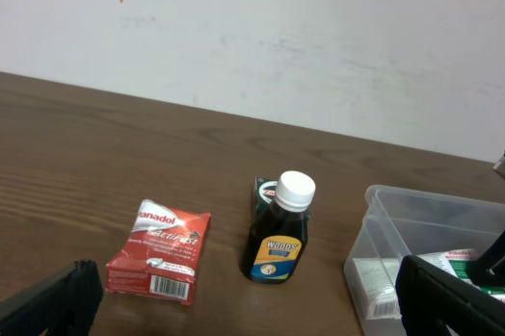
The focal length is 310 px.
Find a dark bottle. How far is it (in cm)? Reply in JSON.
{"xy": [276, 245], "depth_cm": 26.5}
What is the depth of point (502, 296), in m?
0.27
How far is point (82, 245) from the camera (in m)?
0.29
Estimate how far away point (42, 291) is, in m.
0.07
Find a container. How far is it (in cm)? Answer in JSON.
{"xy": [419, 223], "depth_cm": 31.3}
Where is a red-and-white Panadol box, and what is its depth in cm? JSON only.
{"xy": [152, 268], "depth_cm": 24.6}
